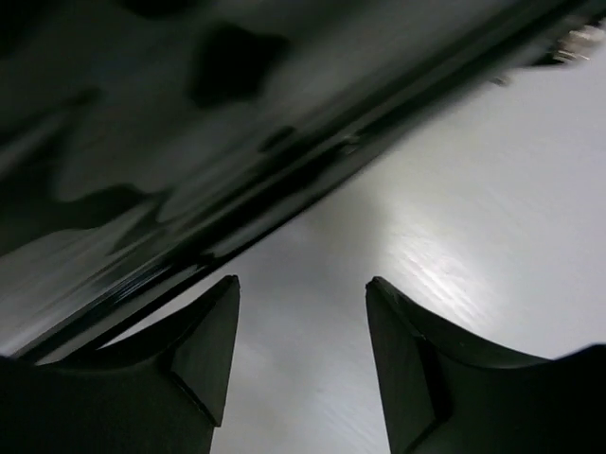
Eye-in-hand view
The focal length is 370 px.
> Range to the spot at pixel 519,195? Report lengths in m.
It's about 0.224m away.
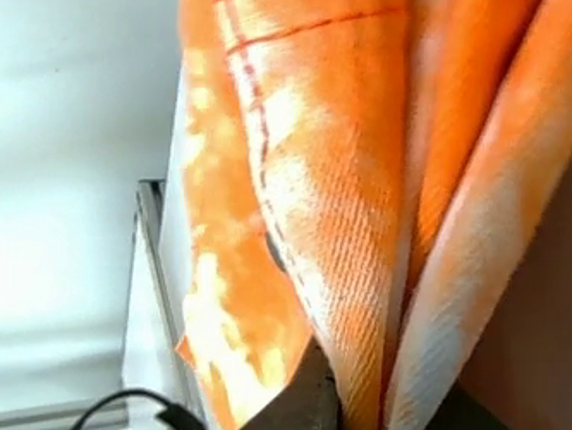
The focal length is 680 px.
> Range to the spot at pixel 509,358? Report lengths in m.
It's about 0.154m away.
